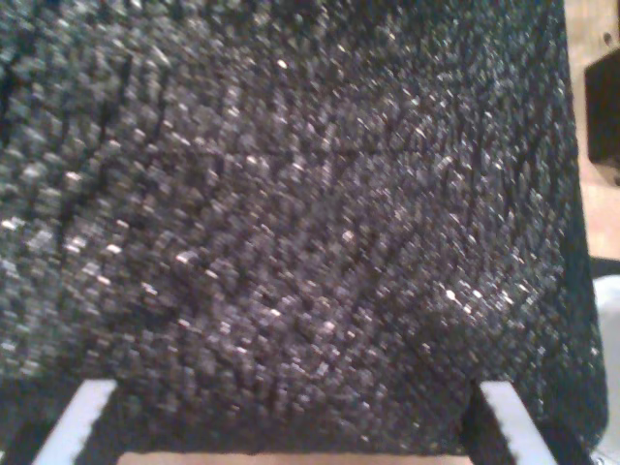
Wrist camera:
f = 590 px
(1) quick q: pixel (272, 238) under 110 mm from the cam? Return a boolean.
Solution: false
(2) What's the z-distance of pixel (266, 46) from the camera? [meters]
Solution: 0.223 m
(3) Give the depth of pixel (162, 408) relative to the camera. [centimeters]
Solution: 18.6 cm
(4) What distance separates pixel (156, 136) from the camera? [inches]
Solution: 7.9 in
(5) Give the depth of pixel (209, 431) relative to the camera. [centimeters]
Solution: 19.1 cm
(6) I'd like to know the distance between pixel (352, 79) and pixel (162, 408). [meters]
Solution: 0.139 m
